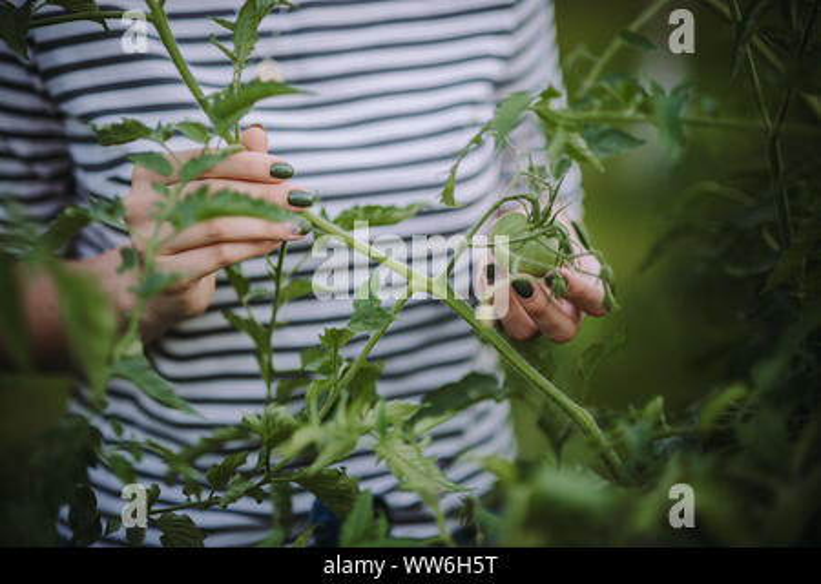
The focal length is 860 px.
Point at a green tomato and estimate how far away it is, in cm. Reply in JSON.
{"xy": [524, 249], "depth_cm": 57.3}
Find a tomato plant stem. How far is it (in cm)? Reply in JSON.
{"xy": [486, 336], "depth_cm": 48.5}
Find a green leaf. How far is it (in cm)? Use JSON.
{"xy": [86, 323], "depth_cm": 34.1}
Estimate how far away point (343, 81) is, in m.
0.85
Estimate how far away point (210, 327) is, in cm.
82.9
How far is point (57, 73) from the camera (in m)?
0.78
